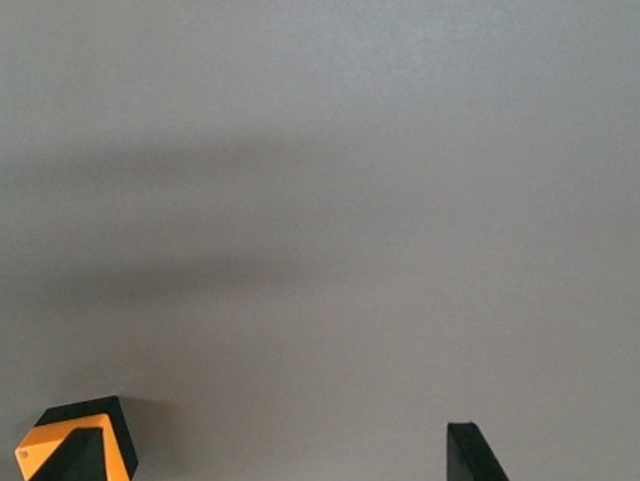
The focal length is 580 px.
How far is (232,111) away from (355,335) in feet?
0.754

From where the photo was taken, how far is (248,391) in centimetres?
55.2

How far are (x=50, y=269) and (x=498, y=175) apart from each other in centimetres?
40.3

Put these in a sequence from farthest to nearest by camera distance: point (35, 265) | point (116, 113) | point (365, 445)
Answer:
1. point (365, 445)
2. point (35, 265)
3. point (116, 113)

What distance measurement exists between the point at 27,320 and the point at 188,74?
26.7 centimetres

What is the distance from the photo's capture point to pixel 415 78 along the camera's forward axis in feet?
1.581

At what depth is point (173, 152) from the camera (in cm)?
49.1

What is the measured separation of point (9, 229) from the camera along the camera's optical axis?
0.503m

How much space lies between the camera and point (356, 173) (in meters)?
0.501

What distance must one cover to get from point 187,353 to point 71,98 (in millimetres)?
246

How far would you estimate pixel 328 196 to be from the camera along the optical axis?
0.506 m

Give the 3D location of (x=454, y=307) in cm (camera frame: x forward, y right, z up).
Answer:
(53.7, 12.3, -6.1)

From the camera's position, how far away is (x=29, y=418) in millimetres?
551

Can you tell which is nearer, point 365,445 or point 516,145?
point 516,145

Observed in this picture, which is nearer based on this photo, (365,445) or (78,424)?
(78,424)

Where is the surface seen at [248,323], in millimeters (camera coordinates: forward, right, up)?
(534, -65, -76)

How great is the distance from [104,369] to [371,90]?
0.350 meters

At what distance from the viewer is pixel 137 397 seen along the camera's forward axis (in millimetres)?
550

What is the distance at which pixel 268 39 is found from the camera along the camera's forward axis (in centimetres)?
47.0

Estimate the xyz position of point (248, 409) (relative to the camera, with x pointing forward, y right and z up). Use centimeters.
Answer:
(55.7, -6.8, -16.1)

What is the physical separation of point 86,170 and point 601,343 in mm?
495

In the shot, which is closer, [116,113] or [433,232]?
[116,113]

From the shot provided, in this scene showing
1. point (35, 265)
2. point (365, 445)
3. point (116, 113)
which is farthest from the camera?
point (365, 445)
